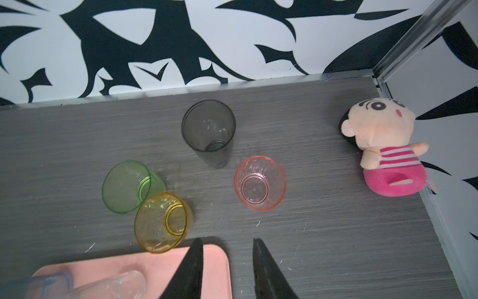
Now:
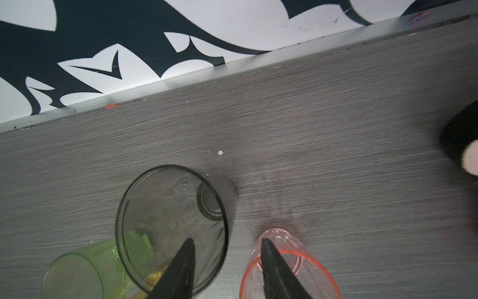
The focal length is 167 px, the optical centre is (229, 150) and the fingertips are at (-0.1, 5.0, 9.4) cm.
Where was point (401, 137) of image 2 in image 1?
[322, 128]
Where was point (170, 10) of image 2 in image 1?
[206, 46]
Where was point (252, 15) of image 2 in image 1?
[247, 57]
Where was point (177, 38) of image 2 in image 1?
[204, 62]
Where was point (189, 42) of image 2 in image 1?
[210, 65]
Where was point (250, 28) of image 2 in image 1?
[245, 64]
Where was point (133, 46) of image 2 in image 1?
[178, 61]
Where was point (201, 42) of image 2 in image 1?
[217, 67]
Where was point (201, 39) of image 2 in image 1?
[218, 65]
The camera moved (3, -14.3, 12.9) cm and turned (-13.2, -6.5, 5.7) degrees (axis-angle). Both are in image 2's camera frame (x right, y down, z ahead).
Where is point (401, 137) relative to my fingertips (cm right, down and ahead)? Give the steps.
Match in image 1: (322, 128)
Lens distortion: small
Corrected for the turn = (322, 128) rotated by (13.2, 6.5, -5.7) degrees = (351, 72)
Disparity in y = 72 - 137 = -65 px
Pixels from centre = 72 - 150 = -78 px
Depth = (focal length * move down - pixels from centre * move ahead) / disparity = (167 * (-14.3) - (-78) * 12.9) / (-65) = (-2388.1 - (-1006.2)) / (-65) = -1381.9 / (-65) = 21.3 cm
Right of the camera ≈ 22.0 cm
Down from the camera ≈ -1.5 cm
From the fingertips = (right, down, depth) - fingertips = (22.0, -1.5, 21.3) - (-0.1, 5.0, 9.4) = (22.1, -6.5, 11.9) cm
Would the fingertips close on that exact spot? no
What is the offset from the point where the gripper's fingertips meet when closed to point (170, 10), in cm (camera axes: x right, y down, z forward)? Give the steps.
Match in image 1: (206, 46)
Lens distortion: small
Corrected for the turn = (206, 46) rotated by (13.2, 6.5, -5.7) degrees = (208, -13)
Disparity in x = 208 - 170 = 38 px
Pixels from centre = 208 - 229 = -21 px
Depth = (focal length * move right - pixels from centre * move ahead) / disparity = (167 * 3 - (-21) * 12.9) / 38 = (501 - (-270.9)) / 38 = 771.9 / 38 = 20.3 cm
Right of the camera ≈ -7.1 cm
Down from the camera ≈ -15.9 cm
From the fingertips = (right, down, depth) - fingertips = (-7.1, -15.9, 20.3) - (-0.1, 5.0, 9.4) = (-7.0, -20.9, 10.9) cm
Would the fingertips close on that exact spot? no
